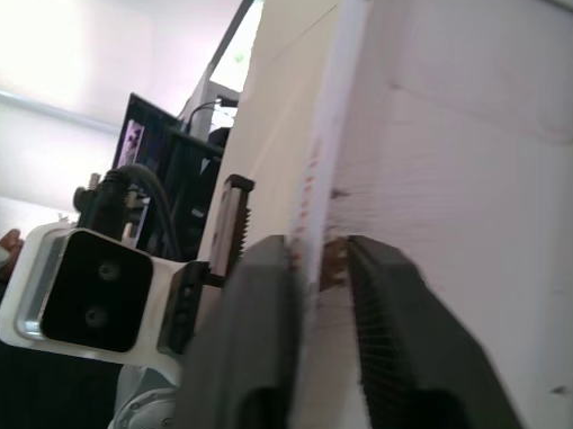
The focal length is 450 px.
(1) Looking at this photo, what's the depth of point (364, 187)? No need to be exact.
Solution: approximately 5 inches
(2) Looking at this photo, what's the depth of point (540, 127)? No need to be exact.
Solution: approximately 5 inches
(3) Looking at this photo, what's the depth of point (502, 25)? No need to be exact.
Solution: approximately 5 inches
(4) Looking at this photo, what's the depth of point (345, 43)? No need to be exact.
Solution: approximately 3 inches
